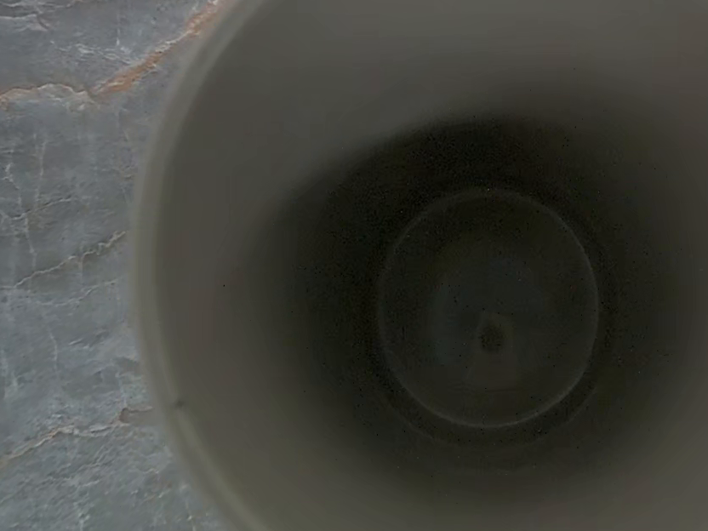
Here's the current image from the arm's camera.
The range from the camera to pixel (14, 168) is 24 cm.
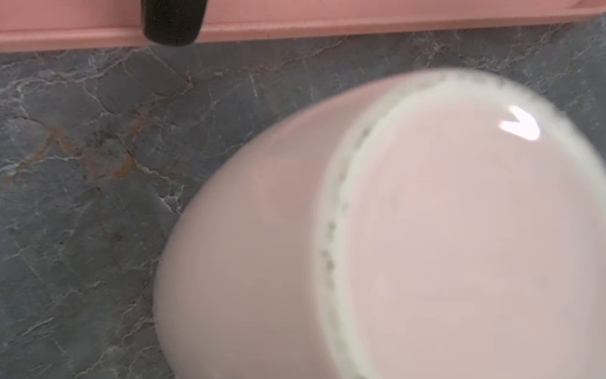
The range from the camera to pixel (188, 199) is 15 cm.
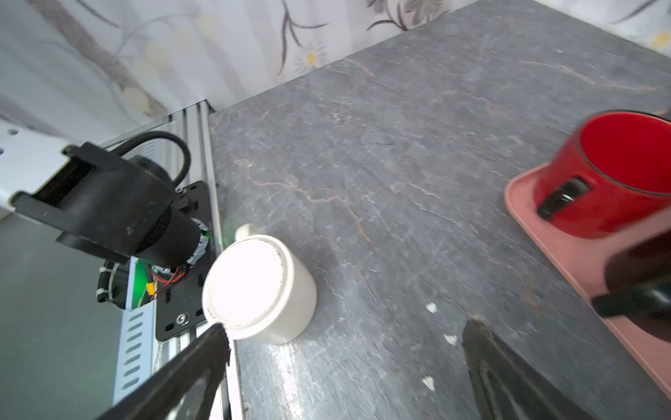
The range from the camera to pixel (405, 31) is 51 cm.
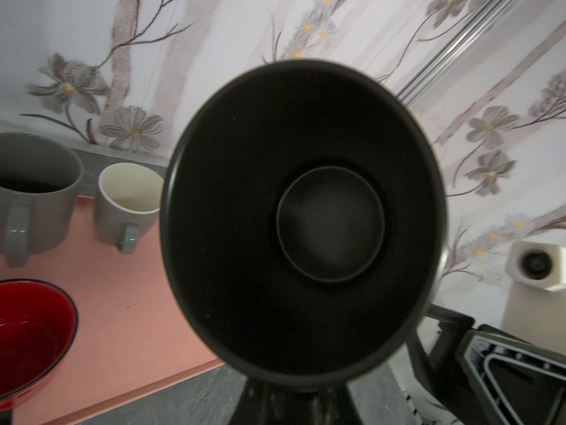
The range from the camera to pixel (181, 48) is 42 cm.
